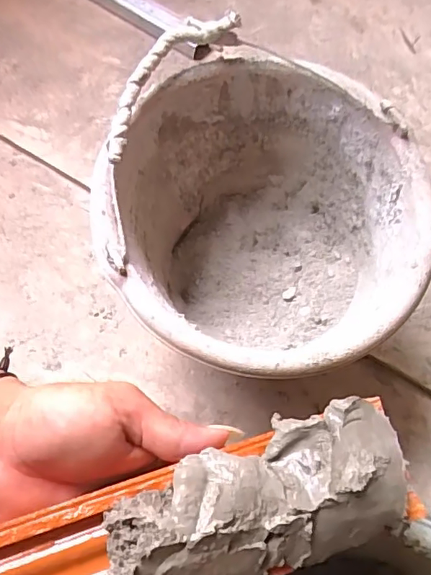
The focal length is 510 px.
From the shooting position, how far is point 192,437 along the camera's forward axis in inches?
9.42

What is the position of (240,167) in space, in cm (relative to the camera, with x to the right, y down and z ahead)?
(2.3, -11.3, 50.1)

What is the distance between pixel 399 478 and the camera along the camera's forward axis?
234mm

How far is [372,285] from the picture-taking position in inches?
16.19

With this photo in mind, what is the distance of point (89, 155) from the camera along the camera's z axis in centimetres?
60.8

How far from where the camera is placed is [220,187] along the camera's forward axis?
0.517 m

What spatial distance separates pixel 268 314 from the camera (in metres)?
0.480

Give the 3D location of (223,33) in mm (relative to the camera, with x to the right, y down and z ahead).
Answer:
(5, -193, 409)

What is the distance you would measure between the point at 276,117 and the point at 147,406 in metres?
0.309

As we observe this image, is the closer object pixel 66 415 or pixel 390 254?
pixel 66 415

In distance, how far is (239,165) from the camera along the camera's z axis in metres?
0.499

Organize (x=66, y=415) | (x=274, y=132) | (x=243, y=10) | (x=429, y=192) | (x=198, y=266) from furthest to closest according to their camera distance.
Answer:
(x=243, y=10) > (x=198, y=266) > (x=274, y=132) > (x=429, y=192) > (x=66, y=415)

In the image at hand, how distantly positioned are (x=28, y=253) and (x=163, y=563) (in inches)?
16.66

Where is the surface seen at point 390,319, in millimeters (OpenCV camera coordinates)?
(114, 21, 338)

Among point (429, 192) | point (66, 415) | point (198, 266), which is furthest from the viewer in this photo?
point (198, 266)

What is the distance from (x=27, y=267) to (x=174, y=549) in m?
0.409

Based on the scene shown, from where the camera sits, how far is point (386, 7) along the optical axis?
78.9 cm

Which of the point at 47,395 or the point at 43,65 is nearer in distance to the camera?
the point at 47,395

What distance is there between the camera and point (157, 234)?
18.45 inches

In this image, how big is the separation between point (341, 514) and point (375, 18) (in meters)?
0.754

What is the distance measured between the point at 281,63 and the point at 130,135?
133mm

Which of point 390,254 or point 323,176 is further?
point 323,176

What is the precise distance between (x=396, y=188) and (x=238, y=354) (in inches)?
7.11
